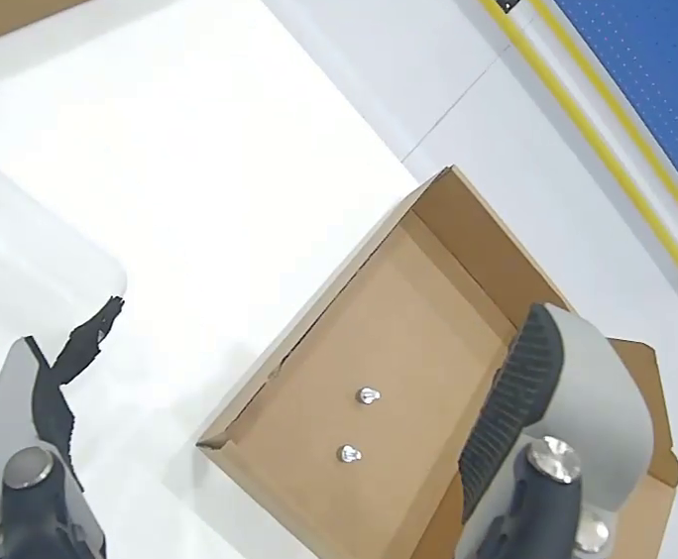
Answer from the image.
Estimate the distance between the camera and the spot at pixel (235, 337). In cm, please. 36.6 centimeters
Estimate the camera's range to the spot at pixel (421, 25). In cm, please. 159.0 centimeters
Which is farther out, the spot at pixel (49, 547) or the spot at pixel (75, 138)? The spot at pixel (75, 138)
